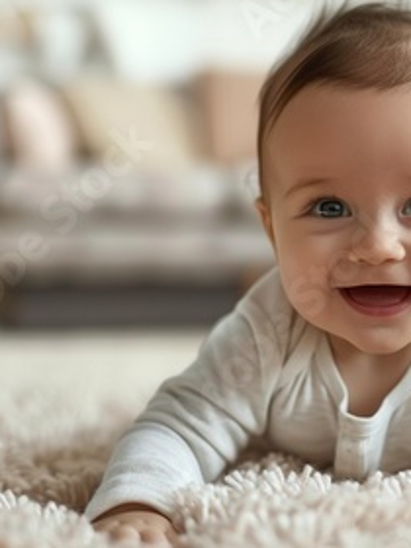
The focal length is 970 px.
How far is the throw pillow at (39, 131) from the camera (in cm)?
240.2
